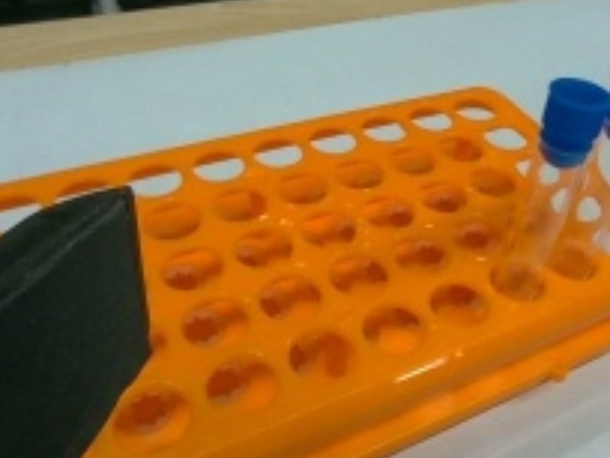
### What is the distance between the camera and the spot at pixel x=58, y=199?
22.9 cm, roughly.

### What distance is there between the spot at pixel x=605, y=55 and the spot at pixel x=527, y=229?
It comes to 29.7 cm.

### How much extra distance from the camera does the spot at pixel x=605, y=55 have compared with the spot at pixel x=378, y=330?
22.2 cm farther.

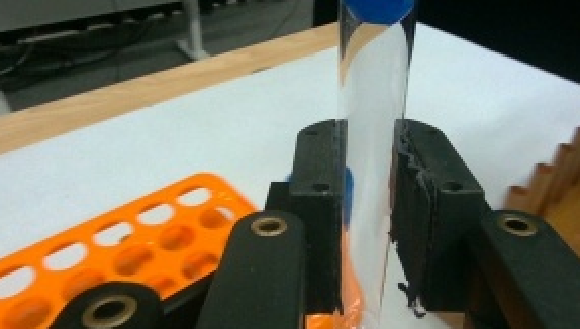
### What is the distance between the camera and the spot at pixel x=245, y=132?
38.4 cm, roughly.

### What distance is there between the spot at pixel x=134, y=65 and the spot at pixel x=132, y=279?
It comes to 179.8 cm.

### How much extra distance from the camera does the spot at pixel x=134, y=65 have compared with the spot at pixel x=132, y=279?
164.2 cm farther.

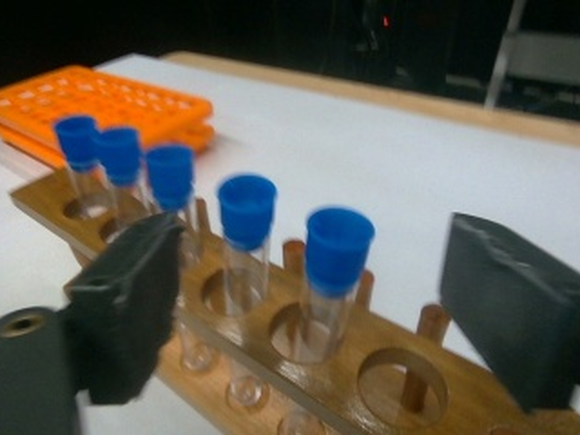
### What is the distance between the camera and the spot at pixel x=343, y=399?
10.3 cm, roughly.

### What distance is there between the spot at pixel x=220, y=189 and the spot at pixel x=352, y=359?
It comes to 6.0 cm.

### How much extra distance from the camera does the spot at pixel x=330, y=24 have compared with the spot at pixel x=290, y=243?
133.8 cm farther.

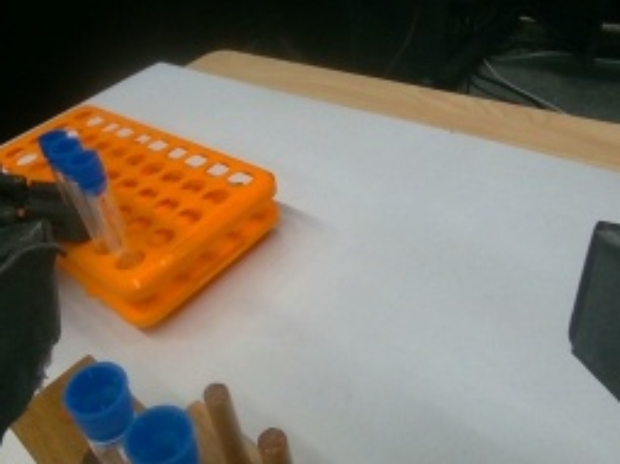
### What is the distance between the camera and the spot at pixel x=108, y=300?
30.5 cm, roughly.

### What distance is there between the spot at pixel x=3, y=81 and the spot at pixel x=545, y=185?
It comes to 106.2 cm.

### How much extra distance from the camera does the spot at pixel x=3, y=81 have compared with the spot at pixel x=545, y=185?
65.0 cm farther.

